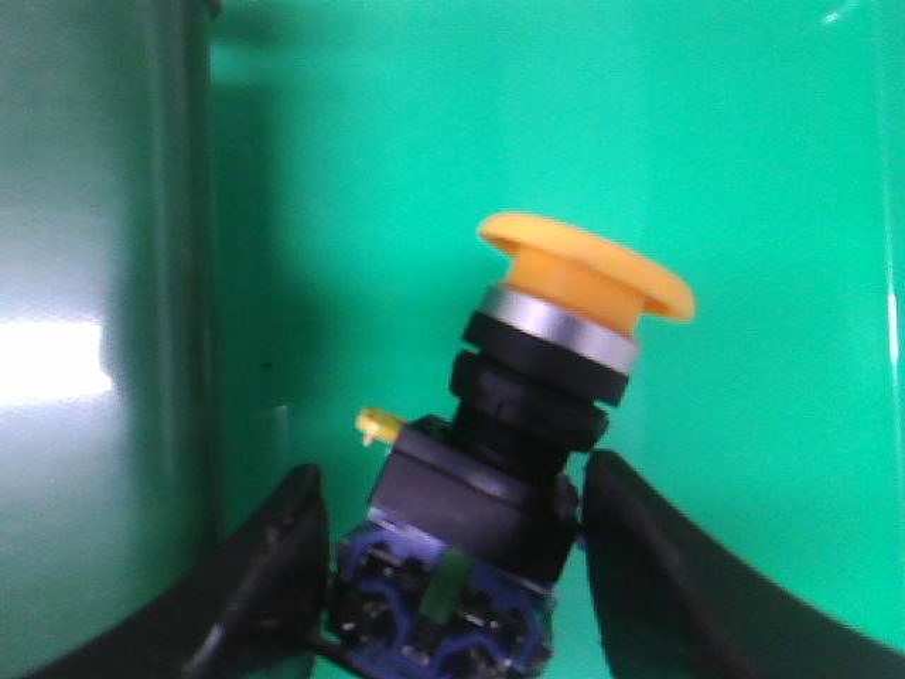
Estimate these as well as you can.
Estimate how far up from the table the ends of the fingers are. About 59 mm.
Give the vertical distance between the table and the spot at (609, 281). About 72 mm.
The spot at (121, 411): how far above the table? About 55 mm.
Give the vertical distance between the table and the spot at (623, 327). About 70 mm.
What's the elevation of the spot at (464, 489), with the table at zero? About 72 mm.
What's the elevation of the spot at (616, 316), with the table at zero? About 71 mm.
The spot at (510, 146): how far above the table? About 0 mm.
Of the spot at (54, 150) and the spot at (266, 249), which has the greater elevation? The spot at (54, 150).
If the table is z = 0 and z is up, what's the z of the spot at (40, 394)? About 56 mm.
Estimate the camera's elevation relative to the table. About 174 mm.
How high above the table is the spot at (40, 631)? About 55 mm.
